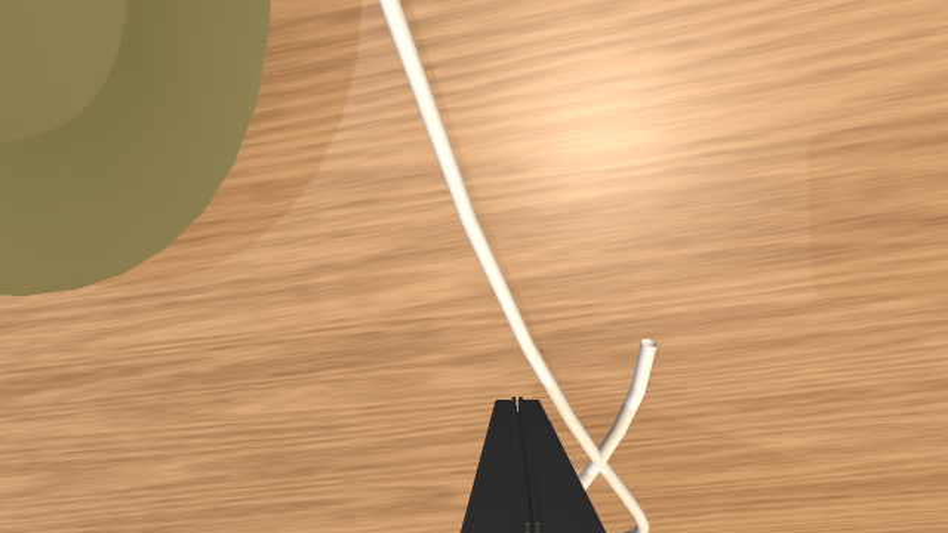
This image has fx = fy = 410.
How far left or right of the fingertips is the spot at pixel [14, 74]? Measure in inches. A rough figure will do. 5 inches left, roughly.
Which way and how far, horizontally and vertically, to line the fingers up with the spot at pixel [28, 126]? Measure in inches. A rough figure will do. 5 inches left and 3 inches up should do it.
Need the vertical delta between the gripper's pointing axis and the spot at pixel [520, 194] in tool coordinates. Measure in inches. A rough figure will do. Shift 2 inches up to line up.
